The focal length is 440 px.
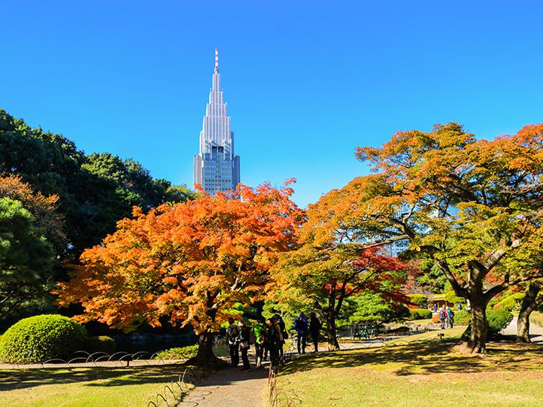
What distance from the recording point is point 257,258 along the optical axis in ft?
47.0

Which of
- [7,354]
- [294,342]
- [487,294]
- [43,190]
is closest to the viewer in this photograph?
[487,294]

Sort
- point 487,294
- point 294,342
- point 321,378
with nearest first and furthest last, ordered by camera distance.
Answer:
point 321,378 < point 487,294 < point 294,342

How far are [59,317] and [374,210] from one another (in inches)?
526

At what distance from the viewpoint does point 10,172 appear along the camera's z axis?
3340 cm

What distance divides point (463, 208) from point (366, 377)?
5.67m

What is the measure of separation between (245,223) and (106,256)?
4.66 m

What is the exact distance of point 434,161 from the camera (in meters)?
12.5

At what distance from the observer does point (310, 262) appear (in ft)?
44.8

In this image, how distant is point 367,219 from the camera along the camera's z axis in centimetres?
1358

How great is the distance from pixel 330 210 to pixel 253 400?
20.2 feet

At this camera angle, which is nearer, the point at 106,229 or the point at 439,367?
the point at 439,367

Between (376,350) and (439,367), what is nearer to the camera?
(439,367)

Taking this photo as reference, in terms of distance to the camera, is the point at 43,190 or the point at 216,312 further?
the point at 43,190

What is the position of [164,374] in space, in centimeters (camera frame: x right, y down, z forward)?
(-334, 535, 1367)

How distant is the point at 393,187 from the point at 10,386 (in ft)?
39.0

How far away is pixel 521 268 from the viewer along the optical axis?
1267 cm

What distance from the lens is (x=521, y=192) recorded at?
1322 centimetres

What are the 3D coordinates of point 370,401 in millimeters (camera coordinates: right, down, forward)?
(1976, 3951, 8676)

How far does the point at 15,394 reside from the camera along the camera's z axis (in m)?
10.1

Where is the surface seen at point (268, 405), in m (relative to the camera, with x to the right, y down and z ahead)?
(-0.05, 4.13, 8.93)

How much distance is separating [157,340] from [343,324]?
51.1 ft

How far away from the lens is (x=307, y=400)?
9.05 metres
